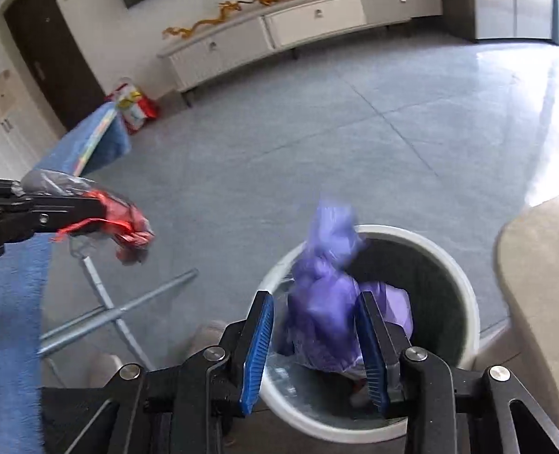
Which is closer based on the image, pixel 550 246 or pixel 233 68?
pixel 550 246

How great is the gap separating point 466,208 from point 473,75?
2.864 feet

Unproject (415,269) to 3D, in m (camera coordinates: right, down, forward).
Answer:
(0.163, 0.052, 0.317)

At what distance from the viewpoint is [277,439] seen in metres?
0.42

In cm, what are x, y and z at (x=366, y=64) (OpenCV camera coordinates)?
(42.6, -84.5, 126.3)

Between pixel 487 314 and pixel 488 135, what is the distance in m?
0.60

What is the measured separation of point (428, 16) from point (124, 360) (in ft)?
8.16

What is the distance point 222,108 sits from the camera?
140.7cm

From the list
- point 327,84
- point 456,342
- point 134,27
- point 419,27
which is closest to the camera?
point 456,342

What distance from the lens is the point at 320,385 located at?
33.3cm

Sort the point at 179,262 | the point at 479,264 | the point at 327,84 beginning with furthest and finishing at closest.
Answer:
the point at 327,84, the point at 179,262, the point at 479,264

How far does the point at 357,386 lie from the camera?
1.124 ft

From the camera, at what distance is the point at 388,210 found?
654mm

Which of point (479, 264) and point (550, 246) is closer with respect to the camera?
point (550, 246)

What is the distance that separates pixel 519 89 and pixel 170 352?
1579 millimetres

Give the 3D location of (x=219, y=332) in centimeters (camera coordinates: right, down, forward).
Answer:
(-12.4, 20.9, 54.0)

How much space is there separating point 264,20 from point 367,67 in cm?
65.1

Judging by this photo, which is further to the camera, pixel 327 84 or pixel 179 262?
pixel 327 84

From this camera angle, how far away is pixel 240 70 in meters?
1.79

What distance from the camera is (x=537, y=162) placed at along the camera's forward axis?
1.864 feet

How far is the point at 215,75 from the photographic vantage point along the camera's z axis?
151.8cm

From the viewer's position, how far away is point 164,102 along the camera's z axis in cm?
181.1

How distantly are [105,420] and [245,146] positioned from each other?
1.07 m
